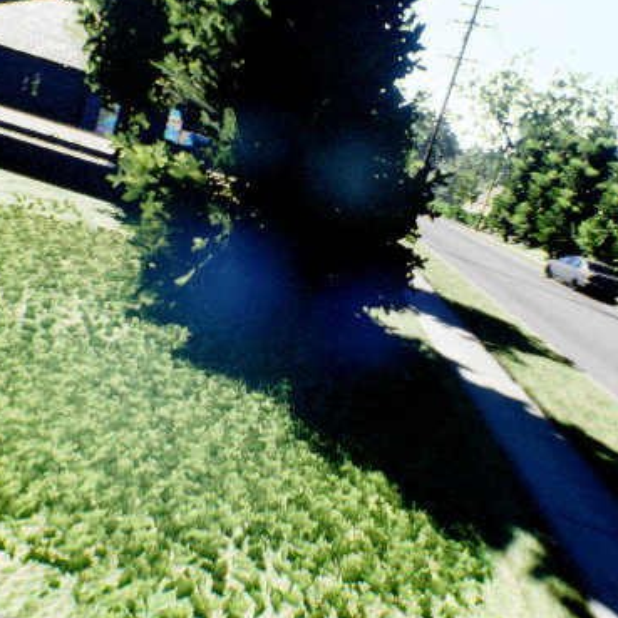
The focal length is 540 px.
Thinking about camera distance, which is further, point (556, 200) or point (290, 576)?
point (556, 200)

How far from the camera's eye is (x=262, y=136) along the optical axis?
7.36 m

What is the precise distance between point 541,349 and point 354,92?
6.95 metres

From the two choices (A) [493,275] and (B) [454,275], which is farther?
(A) [493,275]

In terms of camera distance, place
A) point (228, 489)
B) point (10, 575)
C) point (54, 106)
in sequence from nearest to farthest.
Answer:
point (10, 575), point (228, 489), point (54, 106)

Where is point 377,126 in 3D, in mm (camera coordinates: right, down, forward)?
(933, -2506, 7008)

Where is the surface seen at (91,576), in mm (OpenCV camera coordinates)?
(-1141, 1360, 3050)

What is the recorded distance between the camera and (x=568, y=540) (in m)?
4.74

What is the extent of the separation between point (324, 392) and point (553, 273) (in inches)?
1011

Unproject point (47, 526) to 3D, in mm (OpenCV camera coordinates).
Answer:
(-1486, 1197, 3260)

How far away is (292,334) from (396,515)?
362 cm

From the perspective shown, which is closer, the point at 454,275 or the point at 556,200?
the point at 454,275

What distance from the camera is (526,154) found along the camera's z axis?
5022 centimetres

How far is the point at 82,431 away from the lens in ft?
13.2

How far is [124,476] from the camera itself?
3757mm

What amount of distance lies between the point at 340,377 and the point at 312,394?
0.75 meters

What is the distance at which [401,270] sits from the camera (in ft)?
25.0

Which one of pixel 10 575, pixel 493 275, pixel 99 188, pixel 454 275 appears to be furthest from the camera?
pixel 493 275

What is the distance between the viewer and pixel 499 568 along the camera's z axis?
428cm

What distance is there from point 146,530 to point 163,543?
142 mm

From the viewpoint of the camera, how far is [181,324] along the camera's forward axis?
6.72 metres

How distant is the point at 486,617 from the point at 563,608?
575 mm

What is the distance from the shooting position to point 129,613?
2.86 meters
